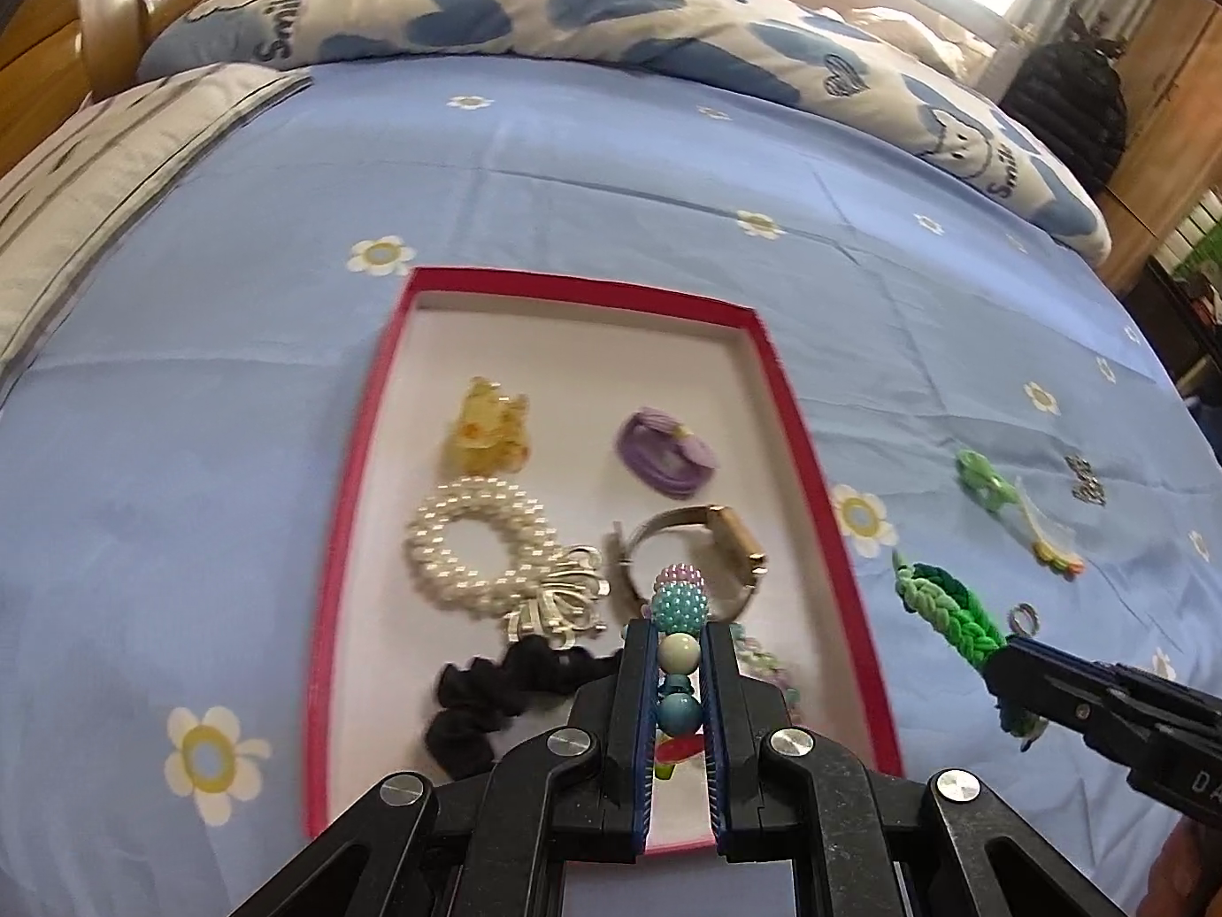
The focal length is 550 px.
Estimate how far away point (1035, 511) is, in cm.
35.7
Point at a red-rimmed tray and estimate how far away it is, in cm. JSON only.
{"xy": [788, 415], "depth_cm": 29.2}
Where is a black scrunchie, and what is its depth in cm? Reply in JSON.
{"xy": [489, 705], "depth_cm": 16.6}
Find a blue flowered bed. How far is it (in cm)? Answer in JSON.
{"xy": [613, 182], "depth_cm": 41.8}
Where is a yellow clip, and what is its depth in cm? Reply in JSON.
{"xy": [487, 439], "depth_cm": 22.3}
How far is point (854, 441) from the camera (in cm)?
32.9
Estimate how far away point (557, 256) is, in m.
0.34
